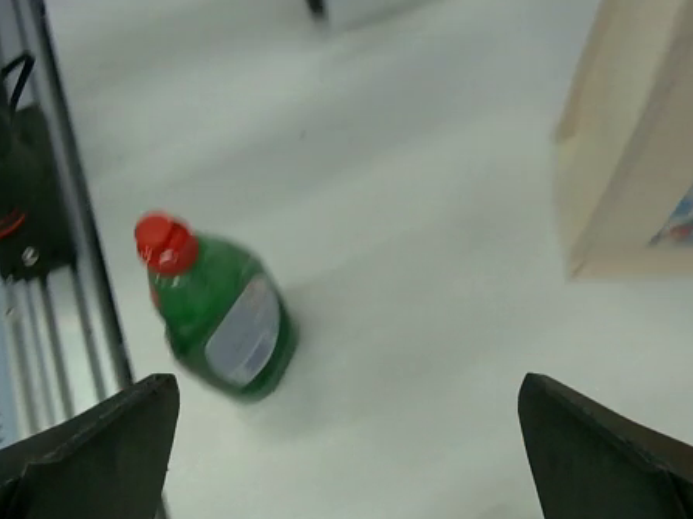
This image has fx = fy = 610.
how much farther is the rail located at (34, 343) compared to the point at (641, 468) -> 437 mm
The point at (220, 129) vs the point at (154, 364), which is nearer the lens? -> the point at (154, 364)
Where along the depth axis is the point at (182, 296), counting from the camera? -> 338 mm
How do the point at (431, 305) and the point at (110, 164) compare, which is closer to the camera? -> the point at (431, 305)
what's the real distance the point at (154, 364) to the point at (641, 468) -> 464 mm
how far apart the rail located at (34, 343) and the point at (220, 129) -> 261 mm
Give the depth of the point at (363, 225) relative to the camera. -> 533 mm
